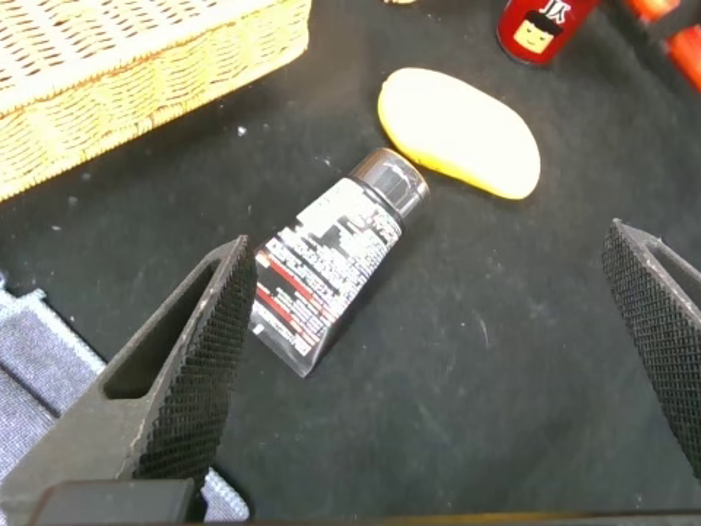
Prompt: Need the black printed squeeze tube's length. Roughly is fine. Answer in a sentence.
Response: I'd say 5 inches.

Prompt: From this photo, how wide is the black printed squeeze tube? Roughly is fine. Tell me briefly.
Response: 2 inches

